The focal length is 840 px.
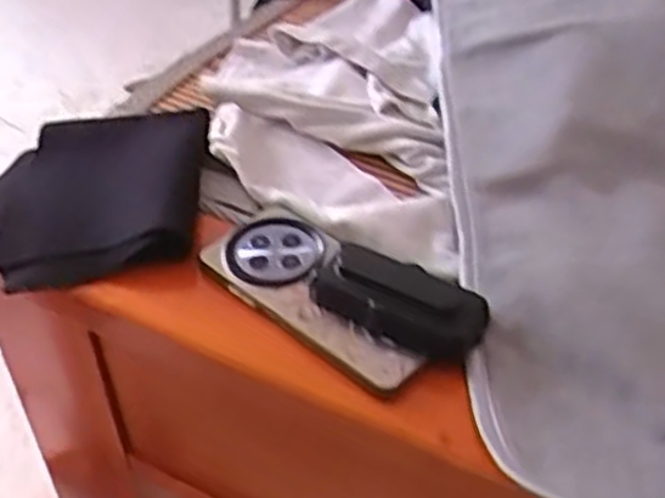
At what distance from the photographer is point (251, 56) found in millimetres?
804

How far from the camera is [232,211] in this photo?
0.630 metres

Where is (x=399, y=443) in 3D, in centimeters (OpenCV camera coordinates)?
(3.8, 11.2, 48.2)

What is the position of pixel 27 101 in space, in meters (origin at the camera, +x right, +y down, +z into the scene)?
(-0.648, -0.314, 1.813)

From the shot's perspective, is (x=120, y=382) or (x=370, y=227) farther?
(x=120, y=382)

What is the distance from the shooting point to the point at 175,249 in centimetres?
59.2

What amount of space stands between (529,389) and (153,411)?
29.8 centimetres

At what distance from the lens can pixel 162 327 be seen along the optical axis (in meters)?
0.553

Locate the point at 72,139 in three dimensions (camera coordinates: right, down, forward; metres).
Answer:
(-0.213, -0.090, 0.699)

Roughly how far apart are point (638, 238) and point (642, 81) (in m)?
0.158

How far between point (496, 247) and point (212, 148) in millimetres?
240

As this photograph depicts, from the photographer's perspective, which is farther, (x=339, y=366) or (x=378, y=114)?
(x=378, y=114)

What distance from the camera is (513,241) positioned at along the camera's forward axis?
21.85 inches

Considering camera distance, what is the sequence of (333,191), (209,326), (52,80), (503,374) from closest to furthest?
(503,374), (209,326), (333,191), (52,80)

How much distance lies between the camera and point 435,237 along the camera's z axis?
22.55 inches

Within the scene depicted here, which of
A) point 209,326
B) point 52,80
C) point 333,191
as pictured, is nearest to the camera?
point 209,326

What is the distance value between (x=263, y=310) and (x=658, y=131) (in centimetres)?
31.9

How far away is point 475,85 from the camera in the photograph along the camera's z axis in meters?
0.701

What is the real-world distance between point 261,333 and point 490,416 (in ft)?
0.525

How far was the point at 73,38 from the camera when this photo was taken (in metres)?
1.932

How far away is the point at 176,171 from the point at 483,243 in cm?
25.4

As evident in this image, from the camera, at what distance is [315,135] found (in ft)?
2.241

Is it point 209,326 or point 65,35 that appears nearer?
point 209,326
